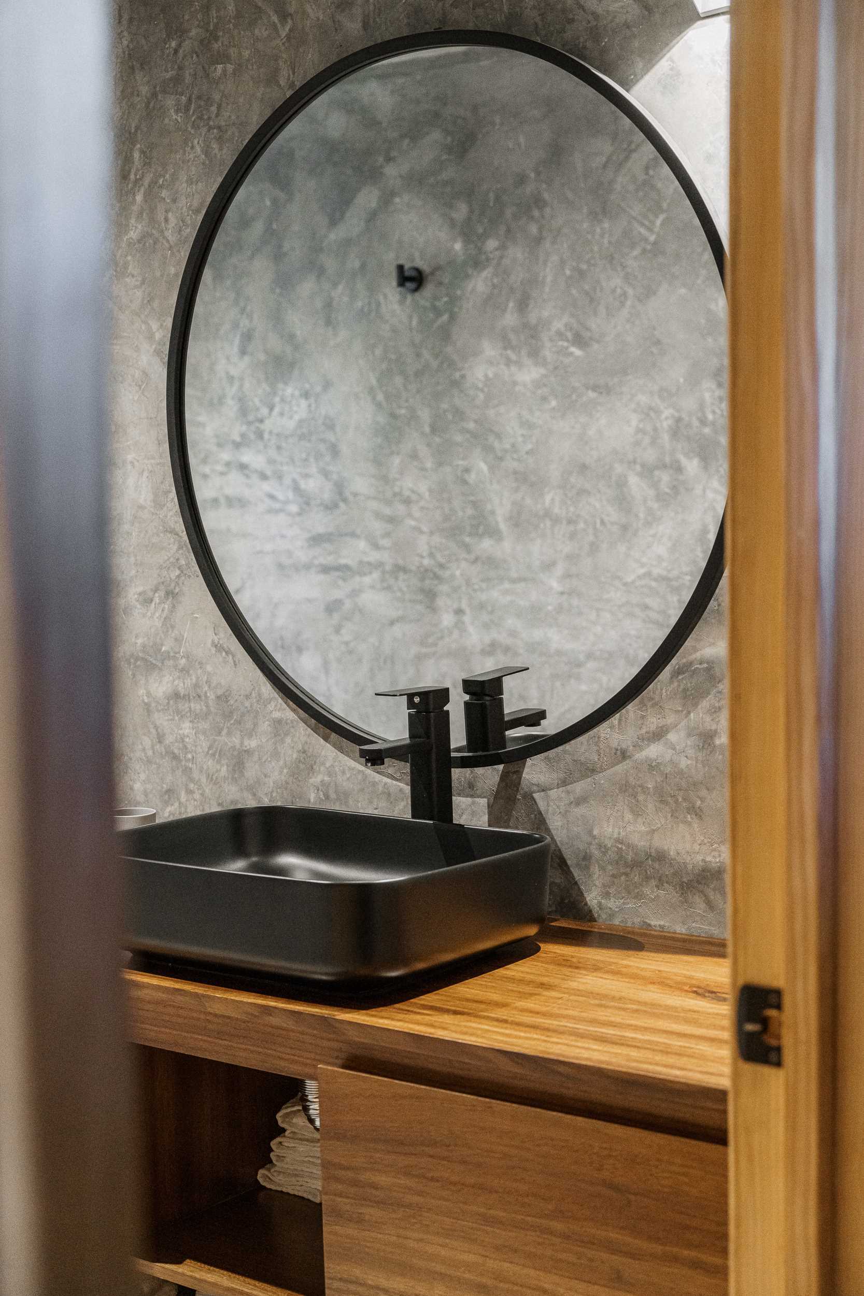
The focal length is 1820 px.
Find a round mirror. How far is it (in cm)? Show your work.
Position in the image: (453, 390)
Endpoints: (448, 32), (458, 763)
Size in pixels = √((458 − 448)² + (763 − 32)²) = 731 px
Real size ≈ 84.0 cm
Depth = focal length × real size ÷ size in pixels = 1820 × 84.0 ÷ 731 = 209.1 cm
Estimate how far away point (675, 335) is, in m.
1.943
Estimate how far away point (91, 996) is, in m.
0.793
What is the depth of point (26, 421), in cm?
78.9
